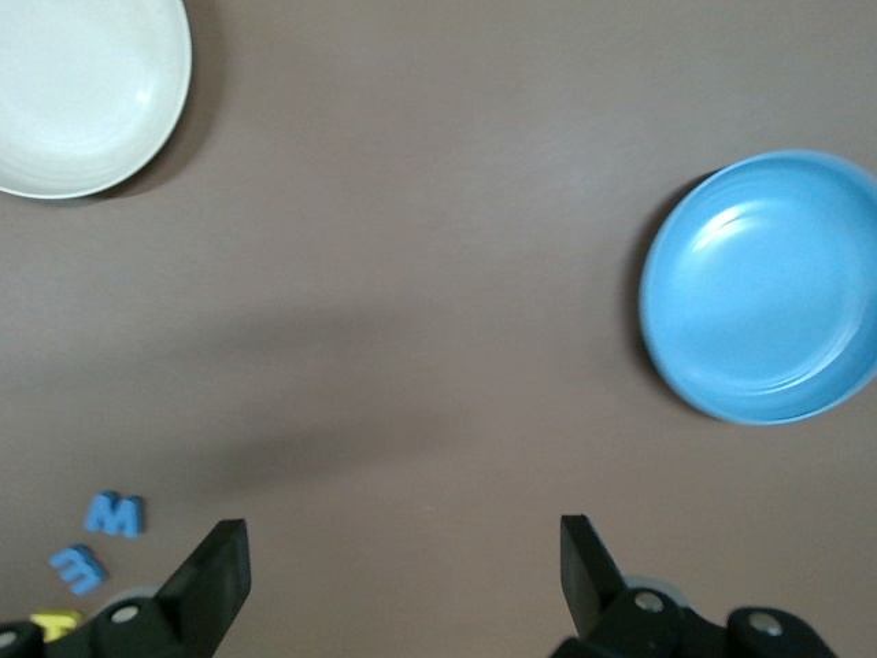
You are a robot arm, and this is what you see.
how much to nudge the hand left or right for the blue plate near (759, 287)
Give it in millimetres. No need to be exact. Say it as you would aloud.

Two hundred fifty-six millimetres to the right

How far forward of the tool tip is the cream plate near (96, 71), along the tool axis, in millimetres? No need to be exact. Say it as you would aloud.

Two hundred thirty-two millimetres

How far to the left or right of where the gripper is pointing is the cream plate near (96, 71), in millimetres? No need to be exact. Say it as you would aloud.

Two hundred twenty-eight millimetres to the left

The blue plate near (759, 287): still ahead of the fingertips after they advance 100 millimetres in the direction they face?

Yes

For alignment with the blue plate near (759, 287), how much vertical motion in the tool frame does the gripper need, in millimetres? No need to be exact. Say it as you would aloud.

Sixty-five millimetres up

